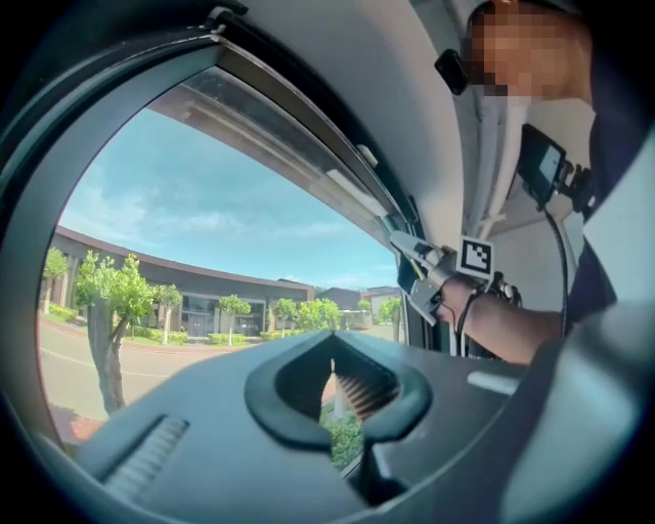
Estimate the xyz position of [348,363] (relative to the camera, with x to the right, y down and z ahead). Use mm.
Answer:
(13, 65, 86)

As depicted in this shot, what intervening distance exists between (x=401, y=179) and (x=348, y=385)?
0.677 m

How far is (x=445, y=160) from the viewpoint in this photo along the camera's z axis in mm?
431

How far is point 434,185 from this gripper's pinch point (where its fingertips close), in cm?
74.5

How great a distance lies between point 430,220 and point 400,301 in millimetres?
605

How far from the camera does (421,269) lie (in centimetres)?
25.8

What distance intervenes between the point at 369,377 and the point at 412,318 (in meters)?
0.523

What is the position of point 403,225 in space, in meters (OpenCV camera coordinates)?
(0.308, -0.140, 0.587)

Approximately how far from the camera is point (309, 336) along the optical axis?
9.3 cm

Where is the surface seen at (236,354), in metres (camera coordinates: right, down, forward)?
(-0.046, 0.048, 0.065)

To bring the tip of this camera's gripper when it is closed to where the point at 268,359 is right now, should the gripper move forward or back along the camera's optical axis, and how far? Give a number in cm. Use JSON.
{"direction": "back", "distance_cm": 4.5}

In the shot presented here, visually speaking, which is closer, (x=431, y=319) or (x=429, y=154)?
(x=431, y=319)

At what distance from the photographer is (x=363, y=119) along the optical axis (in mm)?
337

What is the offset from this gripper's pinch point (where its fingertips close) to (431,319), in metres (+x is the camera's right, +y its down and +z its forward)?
(0.164, 0.046, 0.112)

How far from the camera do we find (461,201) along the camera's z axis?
2.076 feet

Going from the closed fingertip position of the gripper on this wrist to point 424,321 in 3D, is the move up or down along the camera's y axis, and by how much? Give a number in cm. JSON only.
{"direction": "down", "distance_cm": 16.0}

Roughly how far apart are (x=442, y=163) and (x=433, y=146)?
9.5cm

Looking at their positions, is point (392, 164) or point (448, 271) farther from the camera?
point (392, 164)

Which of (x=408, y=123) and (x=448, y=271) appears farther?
(x=408, y=123)

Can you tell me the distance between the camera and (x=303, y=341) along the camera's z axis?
0.086 m

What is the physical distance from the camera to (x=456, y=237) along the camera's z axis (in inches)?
41.03

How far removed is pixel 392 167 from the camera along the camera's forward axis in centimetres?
49.7

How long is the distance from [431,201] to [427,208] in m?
0.064

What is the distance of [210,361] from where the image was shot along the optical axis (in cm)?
5.6

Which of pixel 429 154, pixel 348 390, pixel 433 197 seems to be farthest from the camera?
pixel 433 197

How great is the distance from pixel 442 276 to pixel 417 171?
1.603ft

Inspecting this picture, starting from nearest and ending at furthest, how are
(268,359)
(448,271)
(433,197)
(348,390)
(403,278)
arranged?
(268,359) → (348,390) → (448,271) → (403,278) → (433,197)
